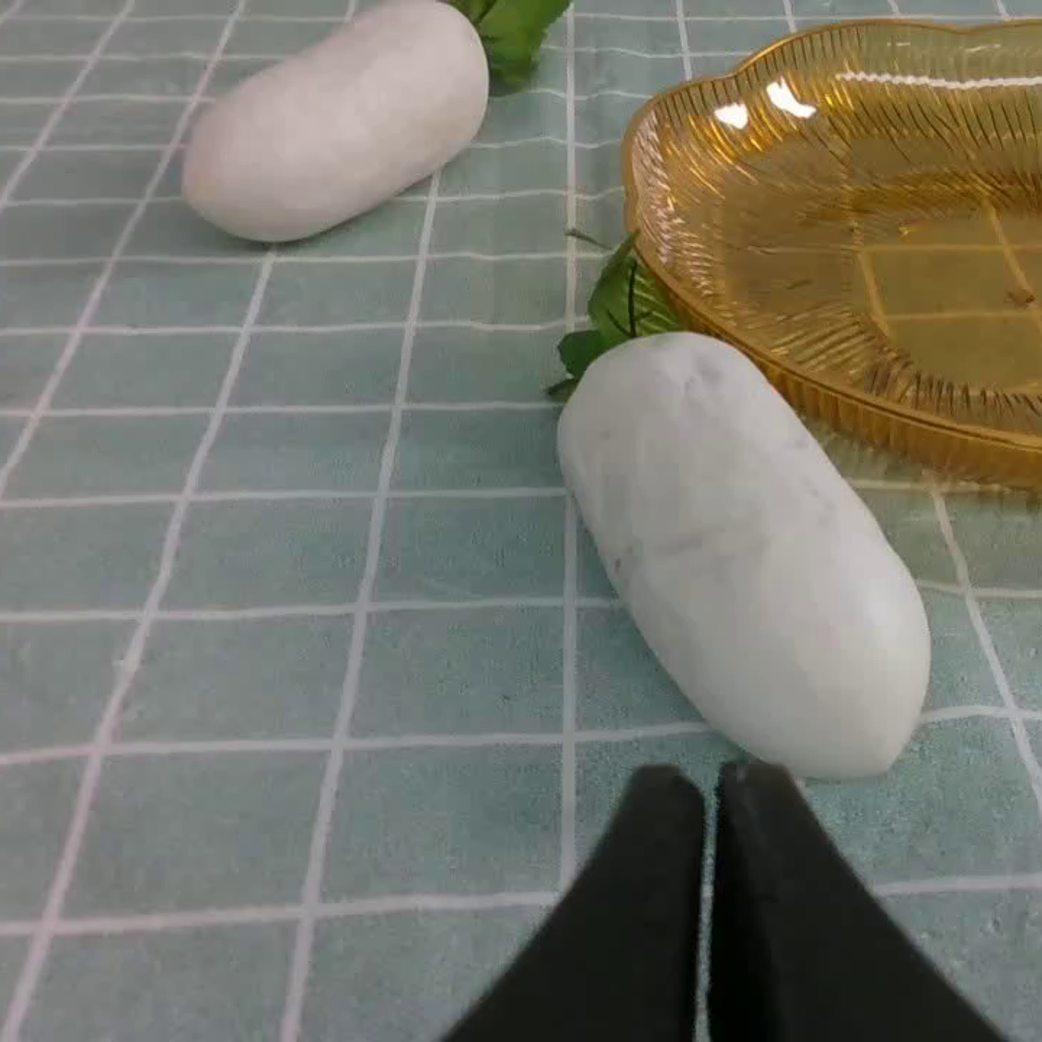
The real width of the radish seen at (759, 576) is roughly 51mm.
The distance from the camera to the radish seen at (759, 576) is 247mm.
